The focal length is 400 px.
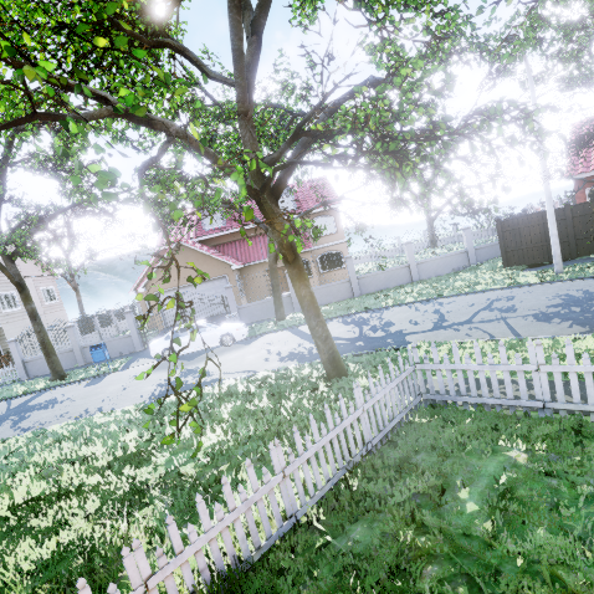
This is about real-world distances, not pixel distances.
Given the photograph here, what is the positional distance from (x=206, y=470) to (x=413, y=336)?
26.3 ft

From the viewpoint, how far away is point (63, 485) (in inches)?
288

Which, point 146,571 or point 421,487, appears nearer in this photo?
point 146,571

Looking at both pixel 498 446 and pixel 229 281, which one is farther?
pixel 229 281

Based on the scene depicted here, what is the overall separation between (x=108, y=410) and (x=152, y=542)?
890 cm

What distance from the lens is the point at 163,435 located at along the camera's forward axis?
9174mm

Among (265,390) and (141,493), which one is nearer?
(141,493)

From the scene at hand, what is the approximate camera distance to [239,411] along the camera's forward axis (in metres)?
8.96

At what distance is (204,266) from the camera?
2768cm

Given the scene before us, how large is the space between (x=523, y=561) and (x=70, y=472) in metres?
8.18

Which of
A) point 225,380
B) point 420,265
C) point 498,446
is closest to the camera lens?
point 498,446

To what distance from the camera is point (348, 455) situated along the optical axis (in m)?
5.51

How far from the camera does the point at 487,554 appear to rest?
11.7 ft

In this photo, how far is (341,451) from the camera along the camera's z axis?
5.96 meters

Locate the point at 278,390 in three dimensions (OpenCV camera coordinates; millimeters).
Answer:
(-433, 2372, 9894)

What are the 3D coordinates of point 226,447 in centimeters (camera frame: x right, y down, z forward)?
(-130, 285, 740)

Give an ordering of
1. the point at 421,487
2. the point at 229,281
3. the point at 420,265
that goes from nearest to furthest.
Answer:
the point at 421,487, the point at 420,265, the point at 229,281

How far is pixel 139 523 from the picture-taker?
5.54m

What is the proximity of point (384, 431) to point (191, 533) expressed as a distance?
11.2 ft

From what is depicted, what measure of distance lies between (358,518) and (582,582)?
7.29 feet

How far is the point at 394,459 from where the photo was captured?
5620mm

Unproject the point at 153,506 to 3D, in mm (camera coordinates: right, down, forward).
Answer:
(-2158, 3180, 5987)

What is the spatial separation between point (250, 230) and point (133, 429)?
25601 millimetres
